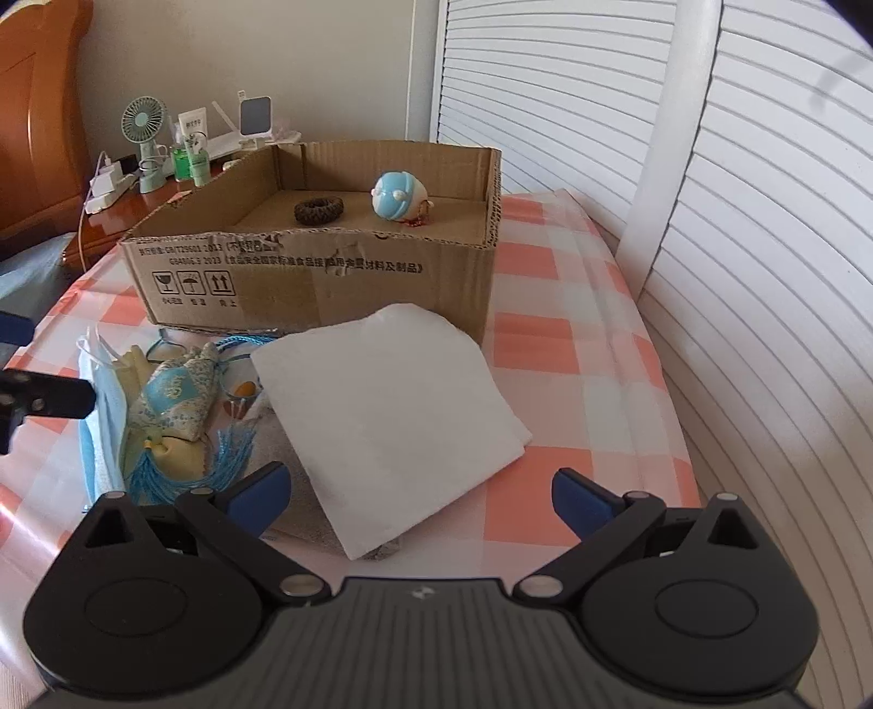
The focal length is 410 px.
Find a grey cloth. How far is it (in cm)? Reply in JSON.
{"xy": [304, 520], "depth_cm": 16.4}
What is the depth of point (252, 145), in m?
0.736
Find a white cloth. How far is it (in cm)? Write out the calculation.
Pixel: (392, 412)
Endpoints: (351, 322), (444, 506)
Span in the image = √((444 - 351)² + (506 - 322)²) = 206 px
Real span ≈ 9.7 cm
Depth = focal length × real span / span in the image = 410 × 9.7 / 206 = 19.3 cm
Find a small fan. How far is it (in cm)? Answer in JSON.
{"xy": [143, 114], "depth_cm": 54.6}
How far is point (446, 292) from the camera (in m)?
0.215
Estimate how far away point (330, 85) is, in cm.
79.3
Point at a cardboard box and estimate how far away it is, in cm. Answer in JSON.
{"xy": [222, 259], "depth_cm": 21.6}
